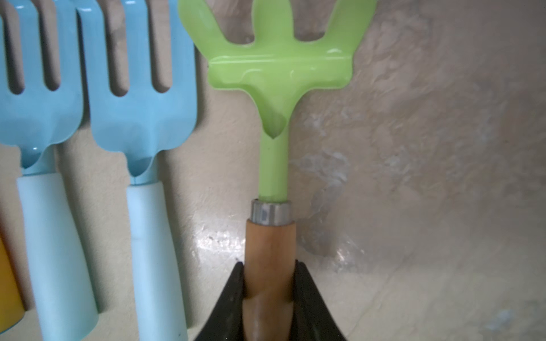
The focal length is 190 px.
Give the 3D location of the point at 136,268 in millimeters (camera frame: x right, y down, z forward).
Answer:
(-76, 53, 109)

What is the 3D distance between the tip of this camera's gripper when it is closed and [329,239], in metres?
0.04

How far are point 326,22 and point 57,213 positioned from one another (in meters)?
0.19

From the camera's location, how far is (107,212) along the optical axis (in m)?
0.13

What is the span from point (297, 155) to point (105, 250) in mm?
147

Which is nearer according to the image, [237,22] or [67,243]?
[237,22]

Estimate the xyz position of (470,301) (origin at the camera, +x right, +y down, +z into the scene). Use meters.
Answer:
(0.113, 0.070, 0.107)

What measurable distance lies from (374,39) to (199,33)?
0.276 feet

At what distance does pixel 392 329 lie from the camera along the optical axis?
0.12 m

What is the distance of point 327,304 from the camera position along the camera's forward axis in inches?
4.65

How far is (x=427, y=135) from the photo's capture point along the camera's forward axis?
98 millimetres

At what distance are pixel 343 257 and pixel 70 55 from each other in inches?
7.66

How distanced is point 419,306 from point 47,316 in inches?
8.86

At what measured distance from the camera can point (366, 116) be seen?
0.10 m

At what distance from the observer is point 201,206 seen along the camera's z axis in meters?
0.12

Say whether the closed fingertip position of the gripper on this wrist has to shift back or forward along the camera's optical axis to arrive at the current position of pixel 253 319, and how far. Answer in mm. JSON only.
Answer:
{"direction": "back", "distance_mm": 19}

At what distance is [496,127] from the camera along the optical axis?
0.09m

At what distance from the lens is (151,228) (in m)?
0.11

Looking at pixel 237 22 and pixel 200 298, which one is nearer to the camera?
pixel 237 22

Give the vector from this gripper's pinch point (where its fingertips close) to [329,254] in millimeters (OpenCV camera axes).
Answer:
(35, -4, 18)

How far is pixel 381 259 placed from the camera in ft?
0.36

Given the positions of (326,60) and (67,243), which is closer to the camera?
(326,60)

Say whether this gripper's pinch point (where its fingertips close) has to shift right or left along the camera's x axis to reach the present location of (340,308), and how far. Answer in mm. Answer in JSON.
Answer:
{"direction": "right", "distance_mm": 43}

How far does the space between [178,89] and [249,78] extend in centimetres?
4.3

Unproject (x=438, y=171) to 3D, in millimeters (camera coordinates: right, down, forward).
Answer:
(88, 1, 100)
